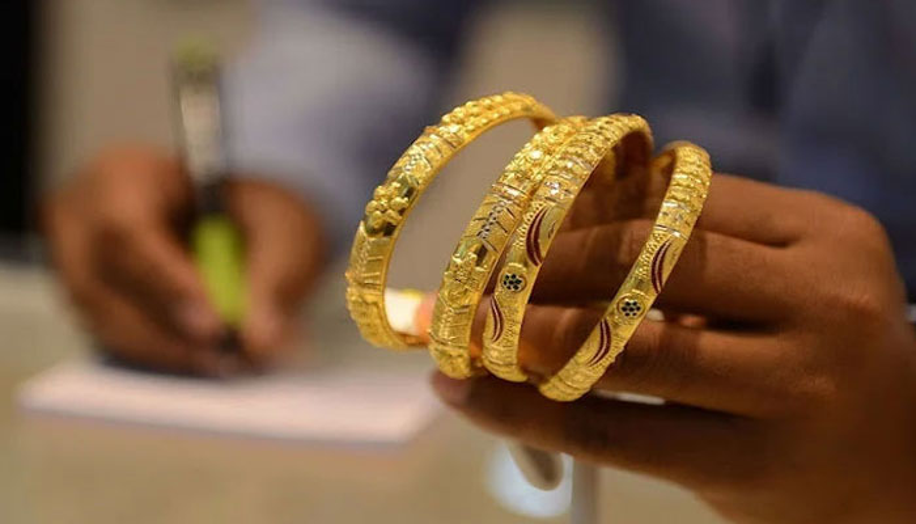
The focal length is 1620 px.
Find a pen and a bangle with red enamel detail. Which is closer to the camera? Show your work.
Pen: pixel (210, 185), depth ≈ 68.8 cm
Bangle with red enamel detail: pixel (546, 222), depth ≈ 39.8 cm
Depths: 39.8 < 68.8
Answer: bangle with red enamel detail
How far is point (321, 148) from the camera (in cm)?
76.1
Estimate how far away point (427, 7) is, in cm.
76.8
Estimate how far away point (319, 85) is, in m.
0.771
